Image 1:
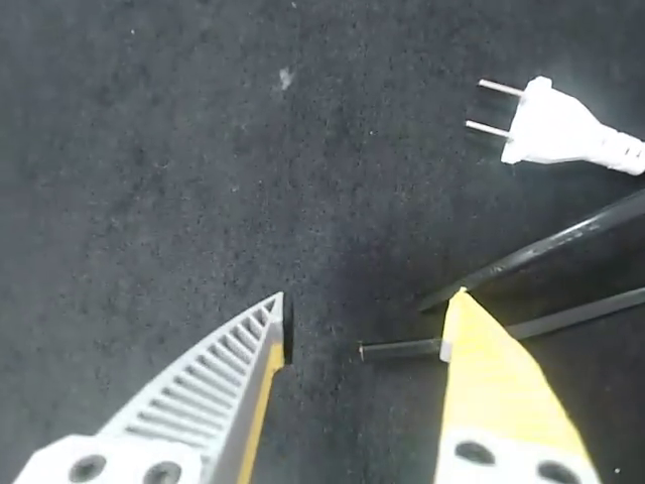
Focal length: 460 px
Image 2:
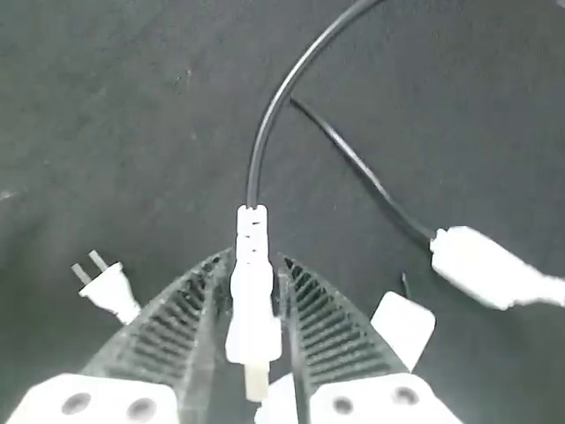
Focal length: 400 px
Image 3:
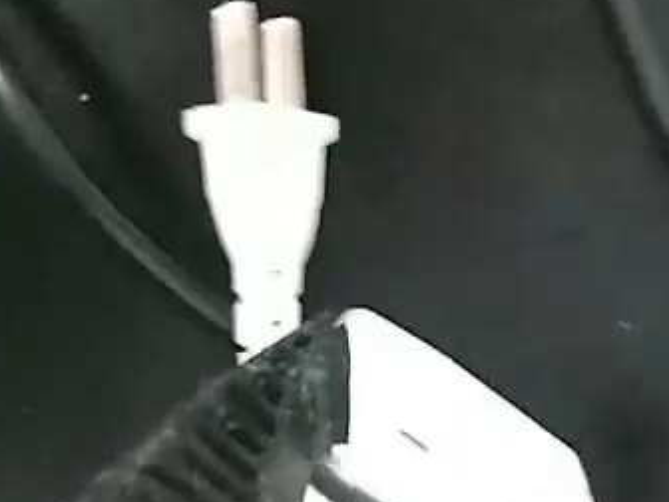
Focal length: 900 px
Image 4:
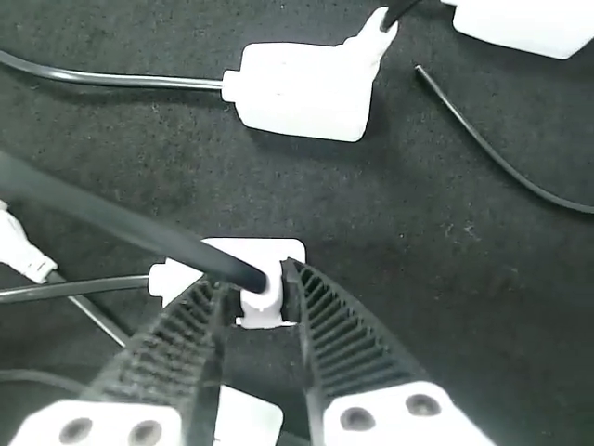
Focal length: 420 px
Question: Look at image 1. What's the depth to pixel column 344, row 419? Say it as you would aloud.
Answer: one hundred forty-nine millimetres

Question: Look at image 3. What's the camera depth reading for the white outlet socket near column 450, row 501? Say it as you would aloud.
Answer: one hundred sixty-six millimetres

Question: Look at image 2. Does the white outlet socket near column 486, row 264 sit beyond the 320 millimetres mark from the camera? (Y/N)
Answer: N

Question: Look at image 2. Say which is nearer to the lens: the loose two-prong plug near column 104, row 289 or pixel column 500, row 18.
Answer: the loose two-prong plug near column 104, row 289

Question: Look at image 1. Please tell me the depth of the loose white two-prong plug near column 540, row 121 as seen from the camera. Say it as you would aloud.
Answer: one hundred thirty millimetres

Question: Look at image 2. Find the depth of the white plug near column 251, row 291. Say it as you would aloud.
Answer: one hundred seventeen millimetres

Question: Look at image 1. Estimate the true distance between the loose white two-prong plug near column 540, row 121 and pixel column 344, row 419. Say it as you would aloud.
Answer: one hundred eight millimetres

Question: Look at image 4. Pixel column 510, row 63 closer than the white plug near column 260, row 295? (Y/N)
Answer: N

